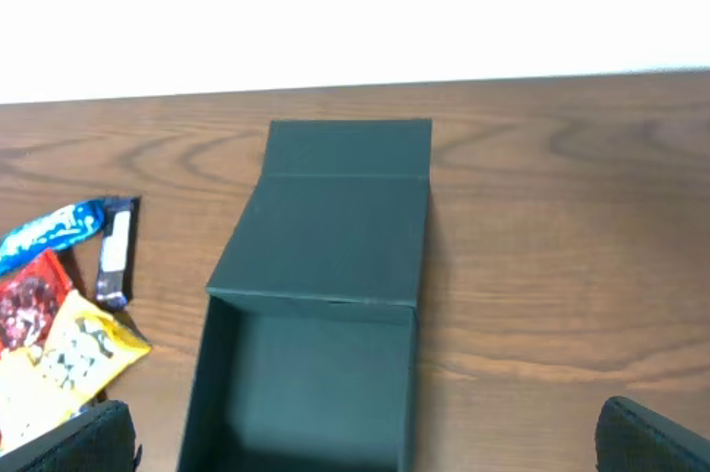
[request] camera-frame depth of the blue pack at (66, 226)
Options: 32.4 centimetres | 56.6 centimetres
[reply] 56.6 centimetres
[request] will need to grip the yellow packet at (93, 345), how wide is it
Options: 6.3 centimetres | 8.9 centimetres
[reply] 8.9 centimetres
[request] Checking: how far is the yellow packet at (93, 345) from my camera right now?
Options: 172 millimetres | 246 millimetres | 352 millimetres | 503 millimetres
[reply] 503 millimetres
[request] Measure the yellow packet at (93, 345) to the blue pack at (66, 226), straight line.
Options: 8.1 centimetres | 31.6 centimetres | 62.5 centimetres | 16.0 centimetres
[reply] 16.0 centimetres
